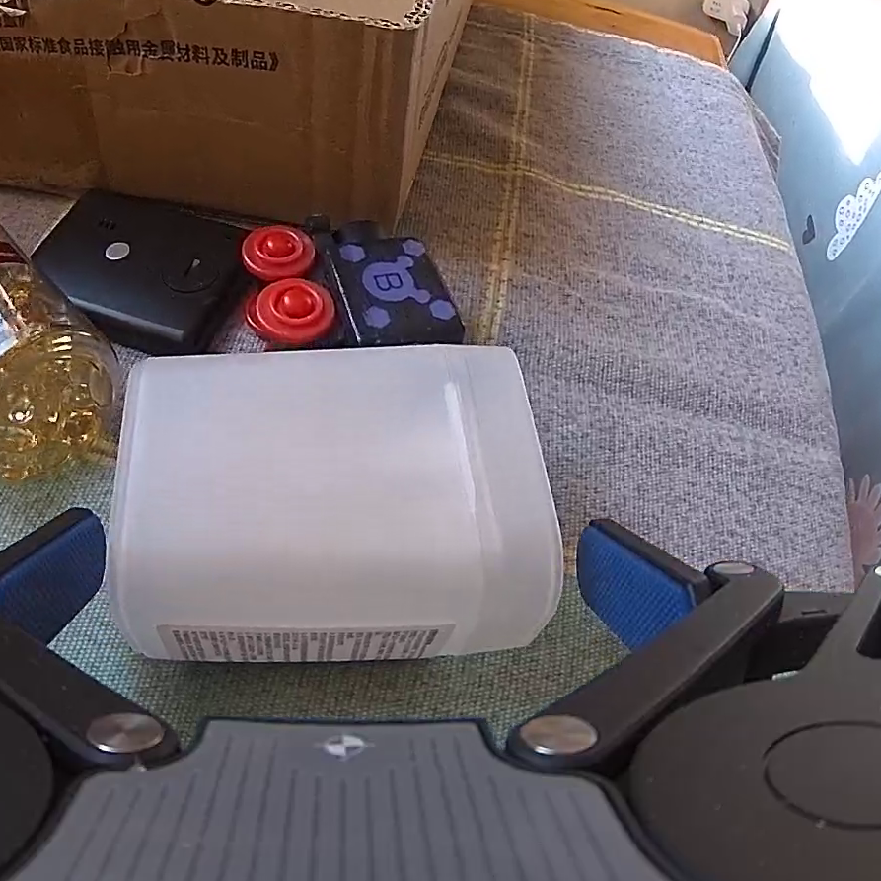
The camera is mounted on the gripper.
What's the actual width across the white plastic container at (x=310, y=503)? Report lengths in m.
0.082 metres
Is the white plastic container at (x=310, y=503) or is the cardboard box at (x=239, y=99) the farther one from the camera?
the cardboard box
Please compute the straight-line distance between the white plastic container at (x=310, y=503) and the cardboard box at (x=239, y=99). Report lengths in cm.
12.1 centimetres
